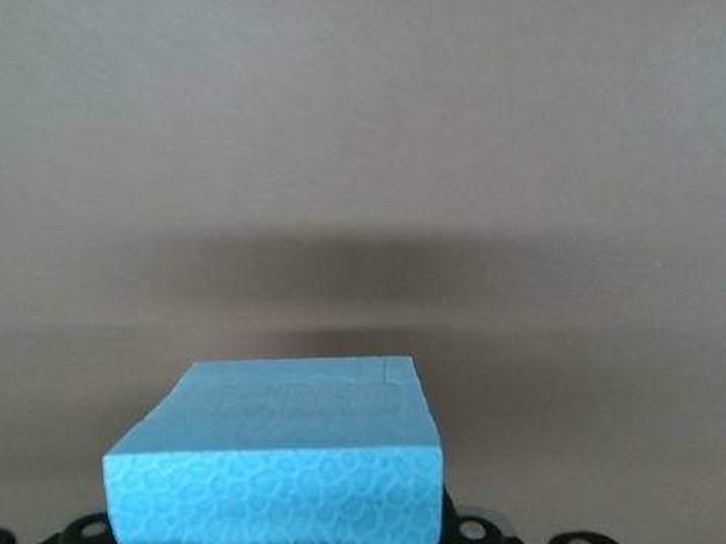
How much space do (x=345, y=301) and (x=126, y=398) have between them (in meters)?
0.10

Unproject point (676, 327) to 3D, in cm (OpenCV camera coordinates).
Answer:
(14.4, 2.5, 27.7)

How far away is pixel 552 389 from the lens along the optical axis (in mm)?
275

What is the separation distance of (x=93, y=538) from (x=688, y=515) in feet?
0.96

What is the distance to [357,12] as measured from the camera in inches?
8.98

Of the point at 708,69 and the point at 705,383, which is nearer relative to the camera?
the point at 708,69

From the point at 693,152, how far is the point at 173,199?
0.22 meters

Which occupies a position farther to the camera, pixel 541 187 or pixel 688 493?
pixel 688 493

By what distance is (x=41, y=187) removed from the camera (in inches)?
8.96

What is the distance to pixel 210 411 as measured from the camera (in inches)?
5.05

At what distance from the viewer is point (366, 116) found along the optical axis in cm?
23.8

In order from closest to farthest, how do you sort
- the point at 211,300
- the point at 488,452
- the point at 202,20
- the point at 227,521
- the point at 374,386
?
the point at 227,521
the point at 374,386
the point at 202,20
the point at 211,300
the point at 488,452

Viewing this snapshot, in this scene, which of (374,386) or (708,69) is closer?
(374,386)

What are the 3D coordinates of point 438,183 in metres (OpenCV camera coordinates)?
(0.031, -0.037, 0.247)

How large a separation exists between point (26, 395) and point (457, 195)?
0.20m

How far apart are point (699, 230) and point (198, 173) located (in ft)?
0.72

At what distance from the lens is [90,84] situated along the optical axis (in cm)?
22.2

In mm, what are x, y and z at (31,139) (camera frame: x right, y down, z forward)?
(-131, -52, 223)

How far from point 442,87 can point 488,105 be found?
0.068 feet

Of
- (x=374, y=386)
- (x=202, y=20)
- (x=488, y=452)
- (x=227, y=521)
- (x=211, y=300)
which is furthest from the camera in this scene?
(x=488, y=452)

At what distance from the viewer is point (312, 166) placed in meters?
0.24

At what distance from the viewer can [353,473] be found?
110mm

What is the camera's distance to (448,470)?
277 millimetres
